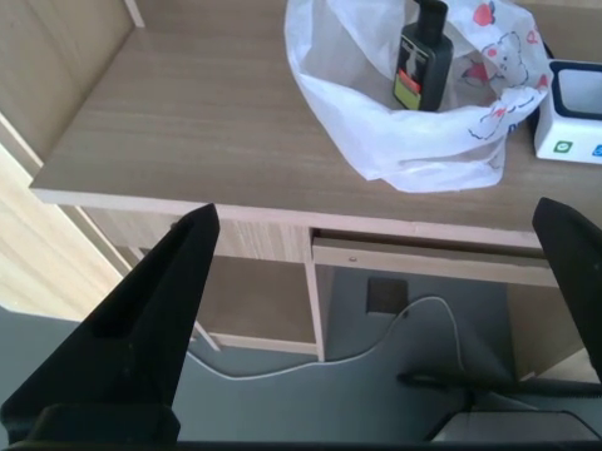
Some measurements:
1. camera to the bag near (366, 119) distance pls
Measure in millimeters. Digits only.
375
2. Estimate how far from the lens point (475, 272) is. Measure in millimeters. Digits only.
532
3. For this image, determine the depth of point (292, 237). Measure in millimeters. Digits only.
516
